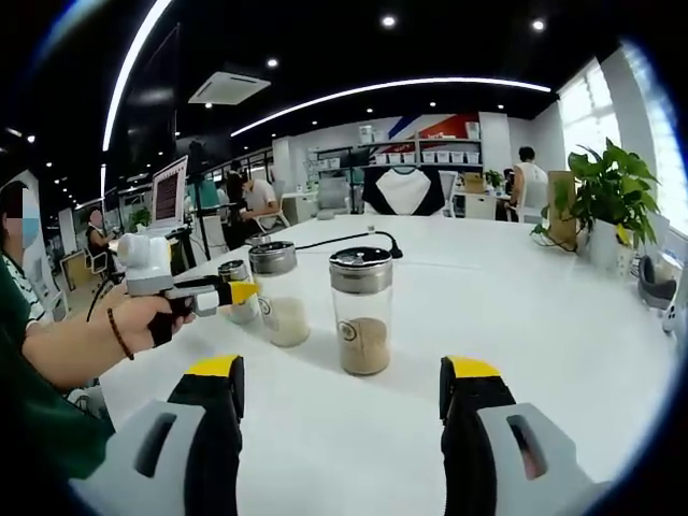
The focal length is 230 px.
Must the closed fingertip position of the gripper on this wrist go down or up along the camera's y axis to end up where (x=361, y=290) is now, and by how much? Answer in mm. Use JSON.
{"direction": "up", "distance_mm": 30}

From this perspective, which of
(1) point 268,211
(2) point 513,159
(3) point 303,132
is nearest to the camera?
(1) point 268,211

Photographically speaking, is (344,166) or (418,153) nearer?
(344,166)

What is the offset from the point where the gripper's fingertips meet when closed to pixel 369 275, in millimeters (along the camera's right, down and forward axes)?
(10, -42, 45)

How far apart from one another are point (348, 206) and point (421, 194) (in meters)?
2.062

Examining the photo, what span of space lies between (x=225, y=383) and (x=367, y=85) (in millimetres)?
4126

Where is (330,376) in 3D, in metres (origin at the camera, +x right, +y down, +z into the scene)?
(-0.011, 0.121, 0.210)

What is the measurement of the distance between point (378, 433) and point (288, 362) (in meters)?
0.130

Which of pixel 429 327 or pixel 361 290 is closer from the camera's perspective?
pixel 361 290

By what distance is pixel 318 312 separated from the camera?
1.085 ft

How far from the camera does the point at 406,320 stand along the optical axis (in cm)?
29.0

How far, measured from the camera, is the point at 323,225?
3.165ft

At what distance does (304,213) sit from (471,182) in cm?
242.7

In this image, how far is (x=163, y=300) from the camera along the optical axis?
0.656 feet

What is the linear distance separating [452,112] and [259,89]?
3913mm

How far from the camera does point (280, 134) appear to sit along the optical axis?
533.0 centimetres

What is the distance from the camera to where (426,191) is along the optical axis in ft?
3.840

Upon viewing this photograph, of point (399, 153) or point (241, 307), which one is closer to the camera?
point (241, 307)

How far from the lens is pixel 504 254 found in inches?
18.68

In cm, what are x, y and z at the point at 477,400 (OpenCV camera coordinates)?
(5.3, 5.6, 6.4)

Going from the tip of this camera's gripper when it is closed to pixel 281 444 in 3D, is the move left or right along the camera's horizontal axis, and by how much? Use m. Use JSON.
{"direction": "left", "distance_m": 0.060}

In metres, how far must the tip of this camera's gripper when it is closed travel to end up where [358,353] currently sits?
0.077

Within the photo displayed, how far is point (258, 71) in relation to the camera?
2.055 meters

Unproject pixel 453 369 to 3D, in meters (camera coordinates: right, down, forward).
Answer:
(0.054, 0.054, 0.091)

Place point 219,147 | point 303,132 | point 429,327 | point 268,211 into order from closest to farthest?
point 429,327, point 219,147, point 268,211, point 303,132

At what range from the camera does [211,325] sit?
30.4 centimetres

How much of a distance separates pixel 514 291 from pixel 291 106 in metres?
4.642
